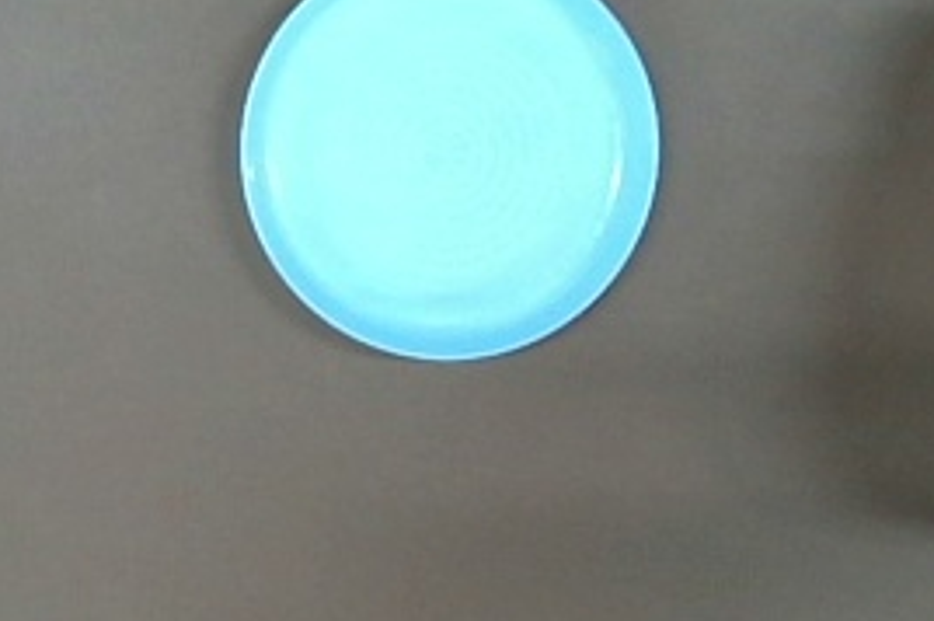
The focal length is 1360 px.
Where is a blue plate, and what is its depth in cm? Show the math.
Pixel: (447, 109)
Opposite edges: (242, 148), (656, 148)
Apparent size = 656 - 242 = 414 px
Real size ≈ 18.6 cm
Distance from the camera = focal length * real size / apparent size = 1360 * 18.6 / 414 = 61.1 cm
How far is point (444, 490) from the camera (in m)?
0.64
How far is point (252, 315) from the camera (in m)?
0.62
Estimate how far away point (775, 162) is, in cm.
62.2
